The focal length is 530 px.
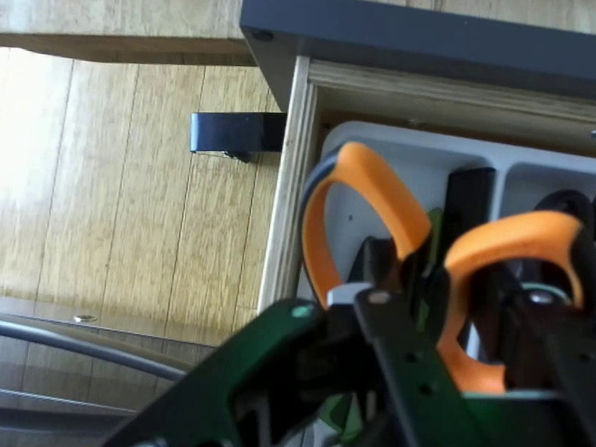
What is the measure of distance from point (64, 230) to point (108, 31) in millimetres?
834

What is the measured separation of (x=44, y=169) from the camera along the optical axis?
1115 mm

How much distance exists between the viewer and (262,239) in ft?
3.50

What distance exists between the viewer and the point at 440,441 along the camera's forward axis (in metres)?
0.07

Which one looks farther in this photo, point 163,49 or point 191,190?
point 191,190

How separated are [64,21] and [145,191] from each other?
2.436 feet

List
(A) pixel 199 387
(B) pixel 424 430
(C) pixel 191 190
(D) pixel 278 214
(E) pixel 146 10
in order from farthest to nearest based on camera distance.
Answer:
(C) pixel 191 190, (E) pixel 146 10, (D) pixel 278 214, (A) pixel 199 387, (B) pixel 424 430

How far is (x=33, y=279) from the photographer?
3.656ft

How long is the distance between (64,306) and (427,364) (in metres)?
1.13

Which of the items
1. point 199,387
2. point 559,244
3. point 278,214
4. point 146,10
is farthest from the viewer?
point 146,10

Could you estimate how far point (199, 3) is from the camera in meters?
0.36

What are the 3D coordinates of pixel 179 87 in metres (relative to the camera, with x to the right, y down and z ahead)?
(-0.239, -0.277, 1.088)

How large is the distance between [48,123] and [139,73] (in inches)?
8.45

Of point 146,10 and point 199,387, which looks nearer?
point 199,387

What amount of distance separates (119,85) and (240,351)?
1.10m

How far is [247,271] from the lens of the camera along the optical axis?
1.07 m

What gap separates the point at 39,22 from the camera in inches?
14.67

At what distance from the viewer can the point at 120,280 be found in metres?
1.10

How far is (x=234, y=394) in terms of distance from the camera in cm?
9.5

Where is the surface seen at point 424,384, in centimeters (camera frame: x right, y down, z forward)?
(2.2, 2.8, 9.0)

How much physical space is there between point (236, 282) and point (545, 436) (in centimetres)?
100.4

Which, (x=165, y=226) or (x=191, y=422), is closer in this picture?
(x=191, y=422)

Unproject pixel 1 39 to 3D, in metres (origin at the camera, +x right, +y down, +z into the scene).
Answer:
(-0.212, -0.132, 0.393)
